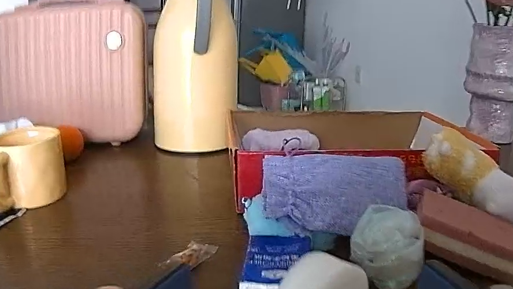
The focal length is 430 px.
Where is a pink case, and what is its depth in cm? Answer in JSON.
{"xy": [48, 66], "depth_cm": 58.7}
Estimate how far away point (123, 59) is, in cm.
62.6
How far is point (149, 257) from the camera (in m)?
0.360
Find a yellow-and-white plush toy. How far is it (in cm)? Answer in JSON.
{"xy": [453, 157], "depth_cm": 41.6}
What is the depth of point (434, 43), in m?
1.456
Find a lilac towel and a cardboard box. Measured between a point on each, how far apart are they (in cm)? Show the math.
Lilac towel: pixel (324, 191), depth ~ 38.2 cm
Cardboard box: pixel (363, 134), depth ~ 69.7 cm
Difference in the image plane ~ 10.2 cm
Depth difference = 69.7 - 38.2 = 31.5 cm
Straight-line distance = sqrt(difference in the image plane**2 + depth difference**2) = sqrt(10.2**2 + 31.5**2) = 33.1 cm
